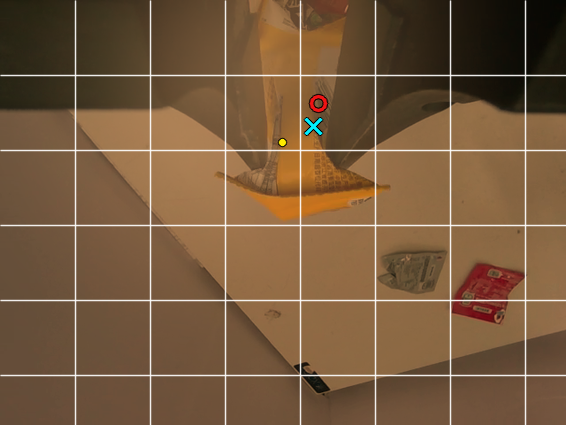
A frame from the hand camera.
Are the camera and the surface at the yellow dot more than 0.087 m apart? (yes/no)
yes
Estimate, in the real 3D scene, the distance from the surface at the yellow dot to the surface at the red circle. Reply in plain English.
In the real scene, the surface at the yellow dot and the surface at the red circle are separated by 0.024 m, point to point.
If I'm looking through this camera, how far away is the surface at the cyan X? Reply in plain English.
The depth at the surface at the cyan X is 0.131 m.
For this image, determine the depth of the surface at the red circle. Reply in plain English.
As far as I can tell, the surface at the red circle is 0.137 m from the camera.
